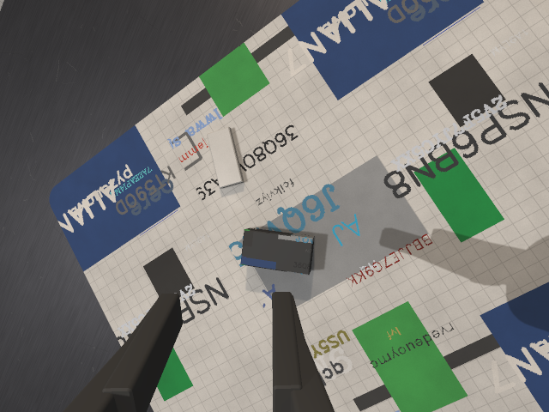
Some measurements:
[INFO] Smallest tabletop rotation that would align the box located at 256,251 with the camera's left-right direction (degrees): 6
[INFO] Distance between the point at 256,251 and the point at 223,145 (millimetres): 101
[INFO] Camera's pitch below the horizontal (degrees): 78
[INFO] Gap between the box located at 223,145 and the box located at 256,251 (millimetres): 42
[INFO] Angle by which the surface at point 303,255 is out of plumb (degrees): 90
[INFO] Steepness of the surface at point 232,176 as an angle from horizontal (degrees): 0
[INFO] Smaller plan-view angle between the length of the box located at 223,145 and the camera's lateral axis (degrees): 76
